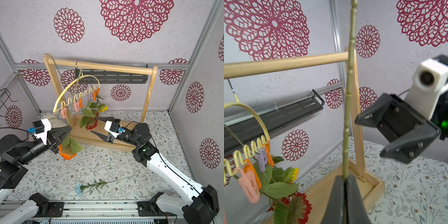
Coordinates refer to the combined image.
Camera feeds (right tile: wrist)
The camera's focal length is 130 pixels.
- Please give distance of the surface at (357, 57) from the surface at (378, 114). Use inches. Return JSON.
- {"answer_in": 28.9}
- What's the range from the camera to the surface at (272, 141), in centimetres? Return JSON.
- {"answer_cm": 64.7}
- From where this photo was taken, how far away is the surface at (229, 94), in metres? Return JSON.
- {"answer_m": 0.507}
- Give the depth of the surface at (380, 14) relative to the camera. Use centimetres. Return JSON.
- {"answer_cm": 65.7}
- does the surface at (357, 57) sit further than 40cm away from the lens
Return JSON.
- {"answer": true}
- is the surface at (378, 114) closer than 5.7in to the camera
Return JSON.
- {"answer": false}
